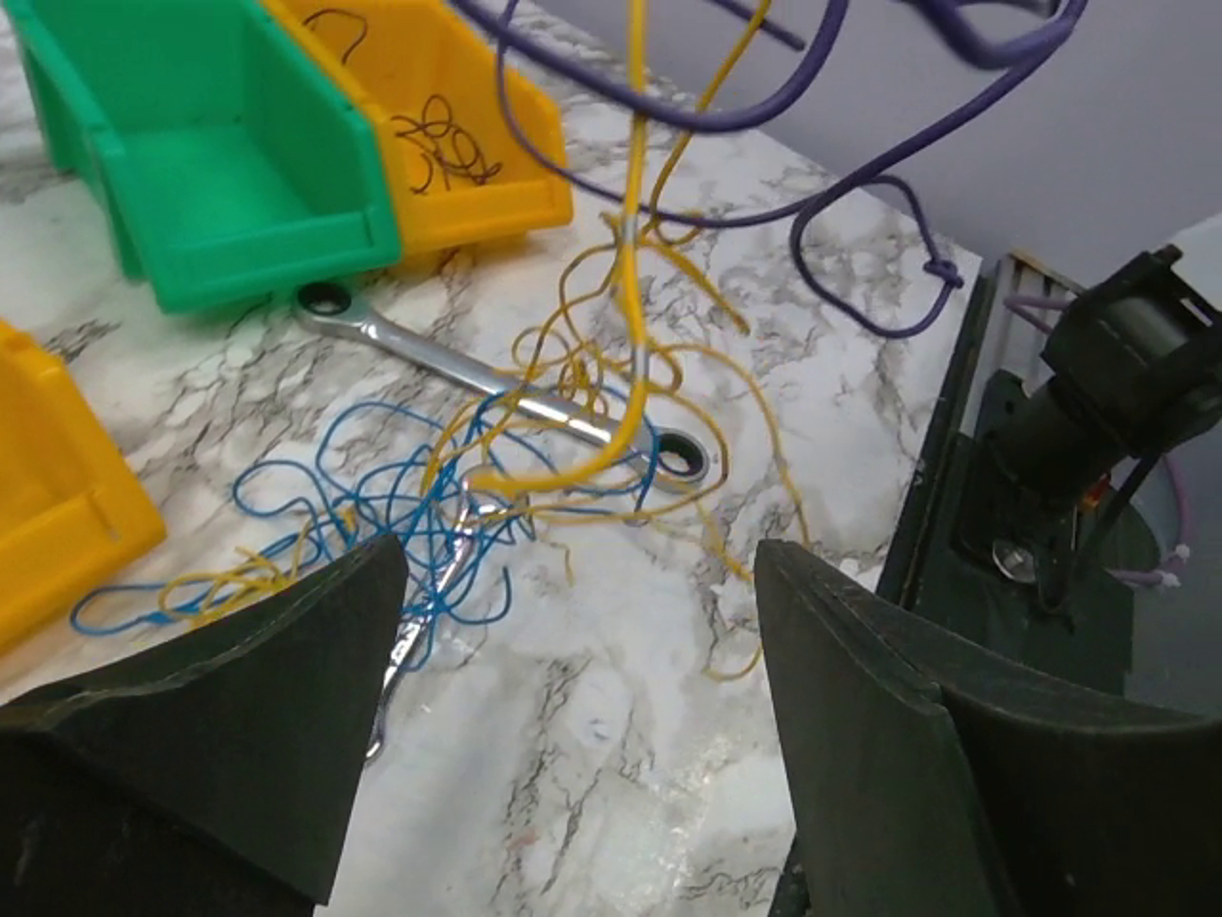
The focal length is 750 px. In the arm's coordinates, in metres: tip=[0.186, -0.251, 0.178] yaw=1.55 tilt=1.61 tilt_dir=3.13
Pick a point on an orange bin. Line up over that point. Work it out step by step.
Orange bin: pixel (79, 516)
Going straight down, the gripper lands at: (474, 814)
Gap right in the picture ≈ -0.145 m
Gap up in the picture ≈ 0.065 m
Picture right, in the arm's axes = (cos(yaw), sin(yaw)) = (cos(1.55), sin(1.55)) = (0.021, 1.000)
Picture up, in the arm's axes = (-sin(yaw), cos(yaw)) = (-1.000, 0.021)
Move = gap right * picture right + gap up * picture up = -0.145 * (0.021, 1.000) + 0.065 * (-1.000, 0.021) = (-0.068, -0.144) m
Goal = tip + move = (0.186, -0.251) + (-0.068, -0.144) = (0.118, -0.395) m
Distance to move = sqrt((-0.068)^2 + (-0.144)^2) = 0.159 m
Lined up before the move (within 0.02 m)? 0.159 >= 0.02, so no
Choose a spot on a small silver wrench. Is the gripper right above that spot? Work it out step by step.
Small silver wrench: pixel (329, 310)
Going straight down, the gripper lands at: (474, 814)
Gap right in the picture ≈ -0.106 m
Gap up in the picture ≈ 0.228 m
Picture right, in the arm's axes = (cos(yaw), sin(yaw)) = (cos(1.55), sin(1.55)) = (0.021, 1.000)
Picture up, in the arm's axes = (-sin(yaw), cos(yaw)) = (-1.000, 0.021)
Move = gap right * picture right + gap up * picture up = -0.106 * (0.021, 1.000) + 0.228 * (-1.000, 0.021) = (-0.230, -0.101) m
Goal = tip + move = (0.186, -0.251) + (-0.230, -0.101) = (-0.044, -0.352) m
Distance to move = sqrt((-0.230)^2 + (-0.101)^2) = 0.251 m
Lined up (within 0.02 m)? 0.251 >= 0.02, so no
